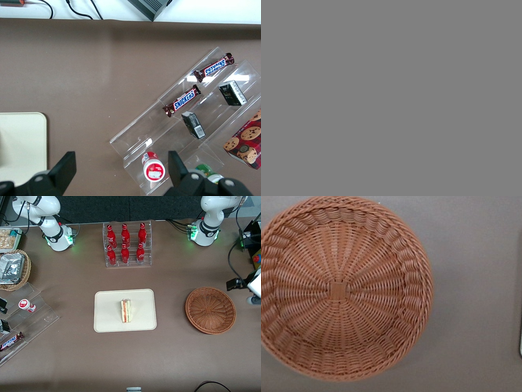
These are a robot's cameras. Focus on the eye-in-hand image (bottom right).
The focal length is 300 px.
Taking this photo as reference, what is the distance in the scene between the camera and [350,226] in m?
0.487

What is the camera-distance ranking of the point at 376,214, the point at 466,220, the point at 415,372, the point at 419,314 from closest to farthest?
1. the point at 376,214
2. the point at 419,314
3. the point at 466,220
4. the point at 415,372

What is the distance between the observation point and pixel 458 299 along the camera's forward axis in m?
0.550

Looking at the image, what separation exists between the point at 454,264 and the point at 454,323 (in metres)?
0.105

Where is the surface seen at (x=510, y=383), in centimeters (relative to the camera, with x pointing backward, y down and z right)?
(-60.1, 17.4, 22.8)

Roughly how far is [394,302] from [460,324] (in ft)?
0.429

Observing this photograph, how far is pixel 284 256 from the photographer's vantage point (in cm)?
48.2

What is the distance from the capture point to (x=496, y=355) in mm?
584

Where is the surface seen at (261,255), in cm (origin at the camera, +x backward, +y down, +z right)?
(-44.7, -5.8, -19.6)

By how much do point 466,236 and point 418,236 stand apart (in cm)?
7.9

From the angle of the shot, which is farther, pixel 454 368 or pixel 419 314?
pixel 454 368

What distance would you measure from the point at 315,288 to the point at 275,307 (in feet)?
0.251

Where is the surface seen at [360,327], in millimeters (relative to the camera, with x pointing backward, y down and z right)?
(-524, 58, -54)

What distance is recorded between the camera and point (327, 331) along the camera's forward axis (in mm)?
517

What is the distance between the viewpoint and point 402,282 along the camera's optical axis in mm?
517

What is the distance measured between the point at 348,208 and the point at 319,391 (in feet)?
1.100

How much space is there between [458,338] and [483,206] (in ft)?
0.743

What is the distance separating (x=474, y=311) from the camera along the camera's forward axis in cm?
55.9

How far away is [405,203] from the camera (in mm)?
503

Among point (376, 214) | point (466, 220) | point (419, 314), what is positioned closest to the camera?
point (376, 214)

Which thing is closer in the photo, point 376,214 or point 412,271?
point 376,214

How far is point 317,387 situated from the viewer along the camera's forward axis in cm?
55.3

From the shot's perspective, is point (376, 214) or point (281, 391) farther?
point (281, 391)
